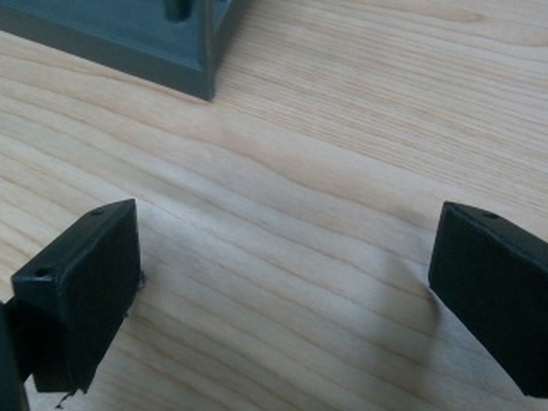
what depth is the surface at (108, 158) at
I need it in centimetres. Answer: 11.7 cm
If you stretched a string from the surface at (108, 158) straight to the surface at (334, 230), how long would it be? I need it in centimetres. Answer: 7.5 cm
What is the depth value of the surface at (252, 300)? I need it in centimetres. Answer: 10.0 cm
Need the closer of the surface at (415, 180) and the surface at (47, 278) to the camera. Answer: the surface at (47, 278)
